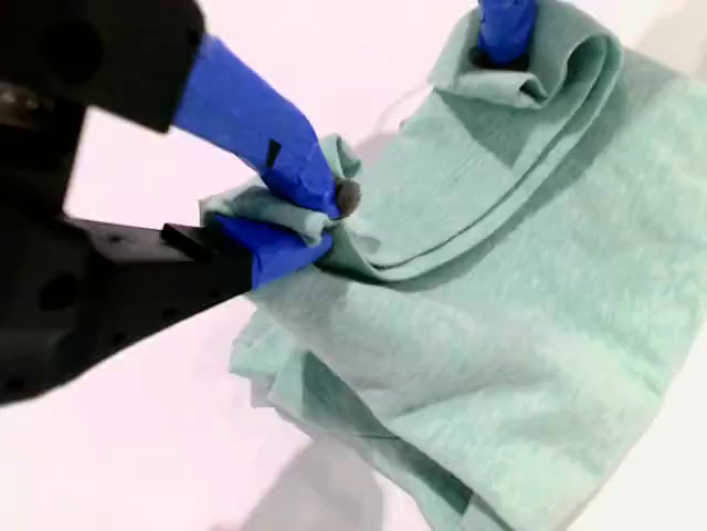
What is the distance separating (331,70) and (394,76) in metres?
0.046

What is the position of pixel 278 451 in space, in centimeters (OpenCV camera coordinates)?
(-3.6, 7.8, 17.5)

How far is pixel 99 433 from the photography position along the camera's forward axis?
224 mm

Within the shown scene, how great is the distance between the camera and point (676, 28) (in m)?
0.197

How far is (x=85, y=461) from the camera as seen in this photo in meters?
0.219

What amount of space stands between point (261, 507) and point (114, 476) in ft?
0.268

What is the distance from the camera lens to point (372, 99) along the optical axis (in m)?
0.260

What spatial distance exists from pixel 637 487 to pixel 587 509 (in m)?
0.014

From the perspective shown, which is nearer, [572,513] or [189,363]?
[572,513]

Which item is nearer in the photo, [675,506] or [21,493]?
[675,506]

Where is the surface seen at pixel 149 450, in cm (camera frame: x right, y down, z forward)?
(-9.6, 9.0, 20.5)

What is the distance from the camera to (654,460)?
123 millimetres

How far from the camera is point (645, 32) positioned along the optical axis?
20.3 cm

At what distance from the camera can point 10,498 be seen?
22.7 cm

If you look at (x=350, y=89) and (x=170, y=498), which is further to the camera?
(x=350, y=89)

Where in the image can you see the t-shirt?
(530, 311)

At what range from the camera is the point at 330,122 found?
265 mm

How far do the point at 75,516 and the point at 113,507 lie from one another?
22 mm
